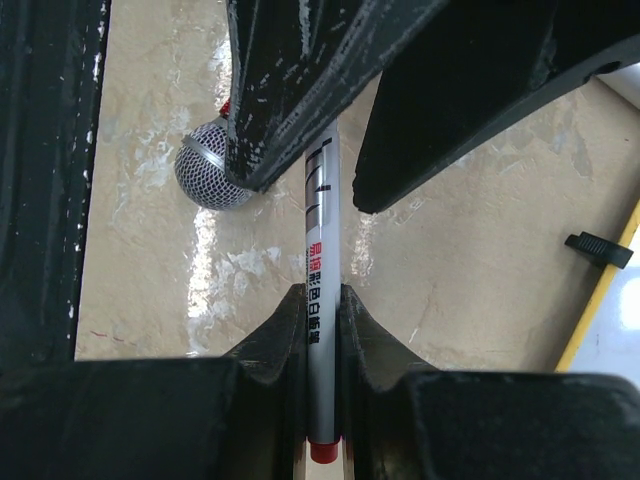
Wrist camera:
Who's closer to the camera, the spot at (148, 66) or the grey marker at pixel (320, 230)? The grey marker at pixel (320, 230) is closer to the camera.
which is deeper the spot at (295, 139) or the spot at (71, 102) I'd go with the spot at (71, 102).
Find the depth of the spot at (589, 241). Close to 25.5 centimetres.
